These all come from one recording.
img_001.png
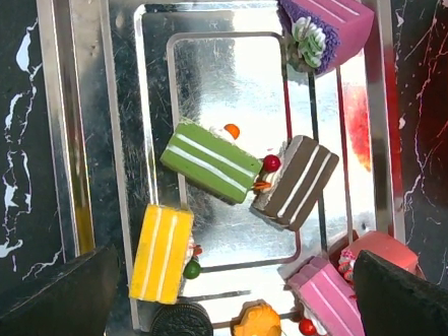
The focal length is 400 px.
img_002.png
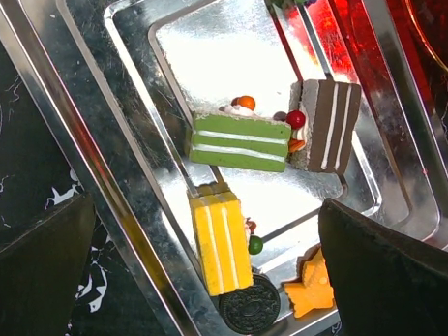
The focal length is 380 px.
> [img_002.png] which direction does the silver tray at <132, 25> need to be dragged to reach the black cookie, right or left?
Right.
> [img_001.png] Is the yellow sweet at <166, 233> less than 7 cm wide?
Yes.
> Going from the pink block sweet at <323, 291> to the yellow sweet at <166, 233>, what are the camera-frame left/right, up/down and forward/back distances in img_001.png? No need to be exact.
Left by 11 cm / up by 4 cm / back by 2 cm.
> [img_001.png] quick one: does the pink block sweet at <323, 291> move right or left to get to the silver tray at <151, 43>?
Left.
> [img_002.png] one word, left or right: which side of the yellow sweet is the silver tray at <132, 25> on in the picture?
Left.
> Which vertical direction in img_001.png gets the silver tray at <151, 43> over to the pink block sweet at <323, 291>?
Down.
